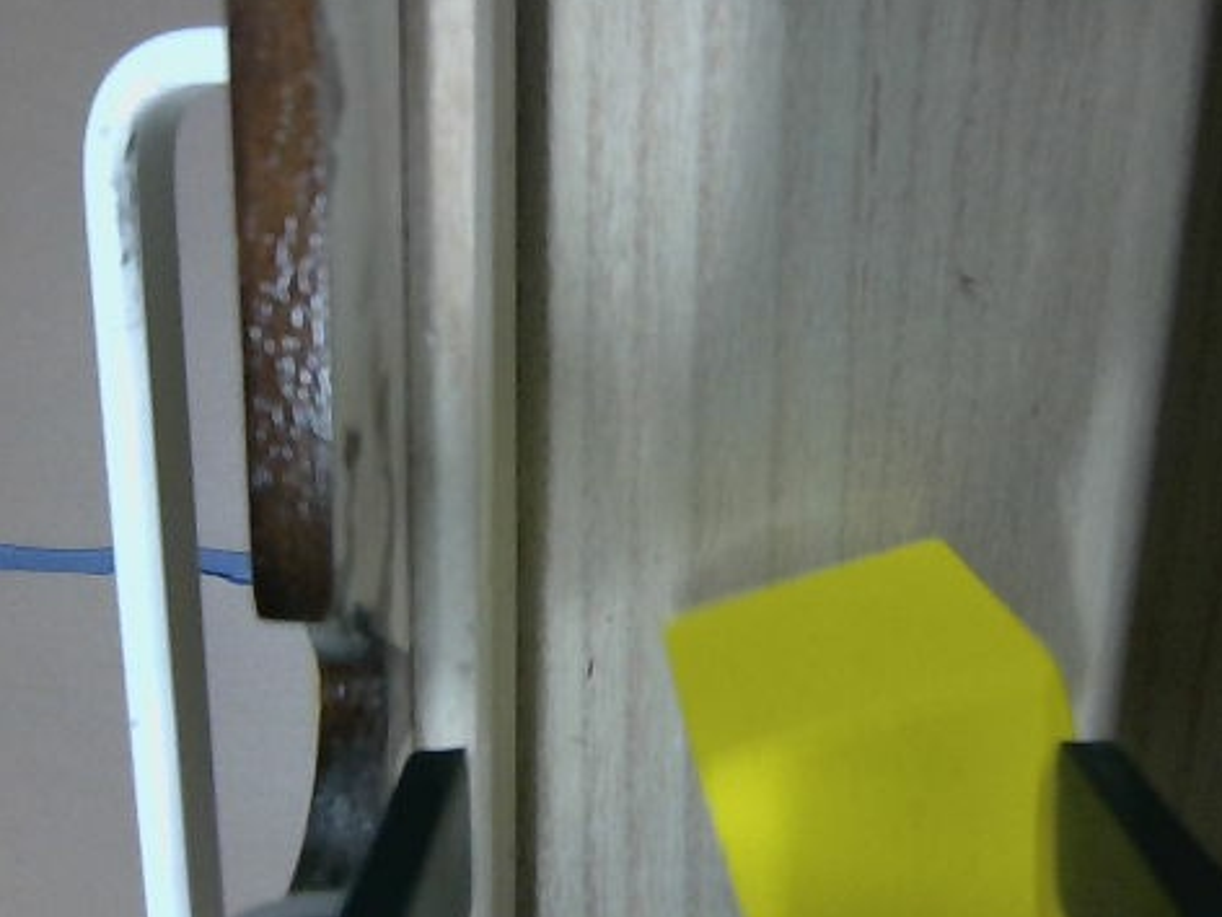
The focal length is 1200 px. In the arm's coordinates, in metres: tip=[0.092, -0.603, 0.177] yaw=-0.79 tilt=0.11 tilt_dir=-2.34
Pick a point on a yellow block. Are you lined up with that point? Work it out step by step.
Yellow block: pixel (866, 749)
Where the gripper would land: (751, 746)
Gap right in the picture ≈ 0.016 m
Gap up in the picture ≈ 0.001 m
Picture right, in the arm's axes = (cos(yaw), sin(yaw)) = (cos(-0.79), sin(-0.79)) = (0.704, -0.710)
Picture up, in the arm's axes = (-sin(yaw), cos(yaw)) = (0.710, 0.704)
Move = gap right × picture right + gap up × picture up = 0.016 × (0.704, -0.710) + 0.001 × (0.710, 0.704) = (0.012, -0.011) m
New position = tip + move = (0.092, -0.603) + (0.012, -0.011) = (0.104, -0.614) m
Length of the move = √(0.012² + (-0.011)²) = 0.016 m
Lined up (within 0.02 m)? 0.016 < 0.02, so yes
